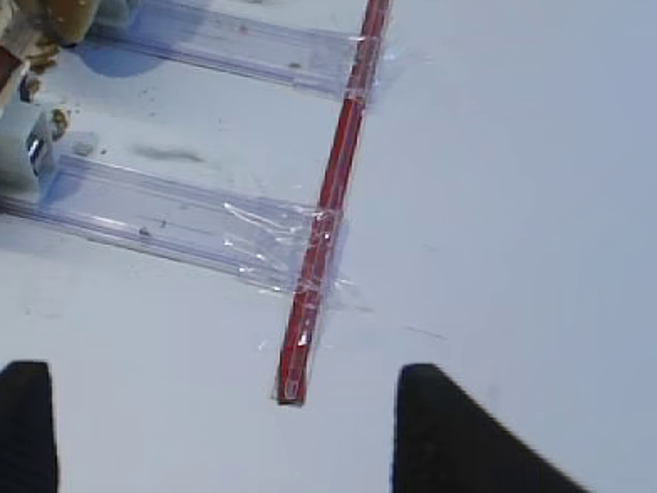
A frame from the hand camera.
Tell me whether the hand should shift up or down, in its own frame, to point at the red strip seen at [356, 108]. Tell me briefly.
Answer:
The gripper should go down.
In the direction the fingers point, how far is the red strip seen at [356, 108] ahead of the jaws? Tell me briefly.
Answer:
That'd be 27.2 cm.
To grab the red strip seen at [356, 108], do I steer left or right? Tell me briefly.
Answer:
The red strip seen at [356, 108]? right.
